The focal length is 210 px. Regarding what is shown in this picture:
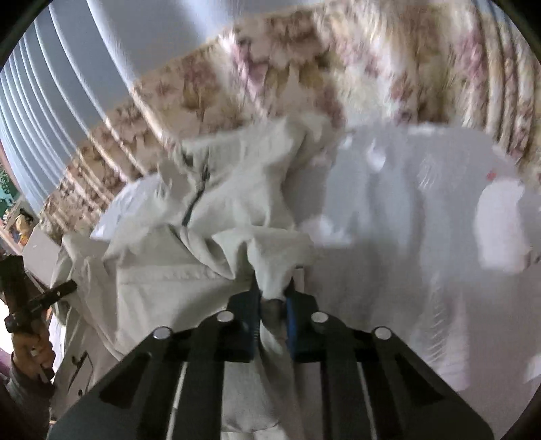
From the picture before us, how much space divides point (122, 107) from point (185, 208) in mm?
469

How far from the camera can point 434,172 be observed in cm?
18.6

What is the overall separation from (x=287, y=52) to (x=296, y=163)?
0.807 feet

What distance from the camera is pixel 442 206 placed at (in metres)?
0.158

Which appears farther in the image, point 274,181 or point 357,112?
point 357,112

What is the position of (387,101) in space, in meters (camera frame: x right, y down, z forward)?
(0.212, -0.222, 0.289)

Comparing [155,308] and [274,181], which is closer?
[155,308]

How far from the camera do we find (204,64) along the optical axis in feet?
1.175

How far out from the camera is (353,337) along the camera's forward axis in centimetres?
6.6

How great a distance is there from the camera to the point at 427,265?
0.134m

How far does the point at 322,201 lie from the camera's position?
22.4 centimetres

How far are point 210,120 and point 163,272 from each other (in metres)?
0.410

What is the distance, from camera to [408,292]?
129 millimetres

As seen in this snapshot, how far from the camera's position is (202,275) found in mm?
168

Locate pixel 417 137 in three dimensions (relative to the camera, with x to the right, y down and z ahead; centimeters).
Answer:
(21.7, -12.6, 23.5)

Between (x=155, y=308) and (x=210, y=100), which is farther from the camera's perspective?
(x=210, y=100)

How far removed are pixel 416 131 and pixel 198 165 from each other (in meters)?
0.351

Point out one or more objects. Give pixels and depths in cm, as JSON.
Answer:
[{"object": "jacket", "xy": [210, 210], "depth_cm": 23.4}, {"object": "bed", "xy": [406, 220], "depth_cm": 16.8}]
